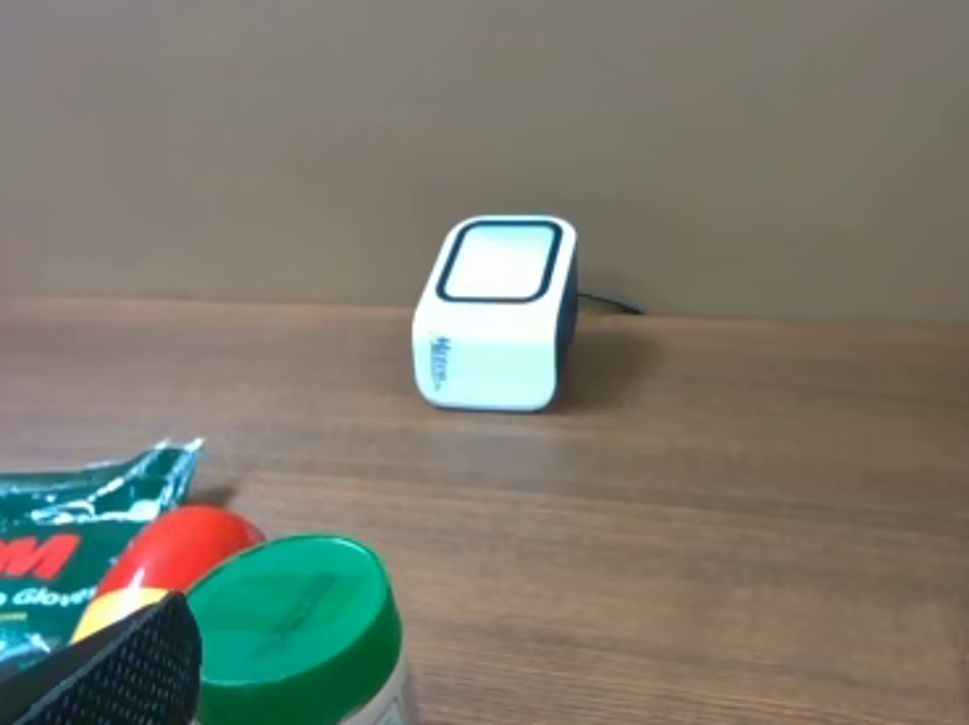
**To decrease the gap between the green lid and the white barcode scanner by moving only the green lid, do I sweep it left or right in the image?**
right

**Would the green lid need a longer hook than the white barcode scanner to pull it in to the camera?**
no

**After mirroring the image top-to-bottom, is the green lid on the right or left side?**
left

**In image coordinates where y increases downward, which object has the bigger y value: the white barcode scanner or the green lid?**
the green lid

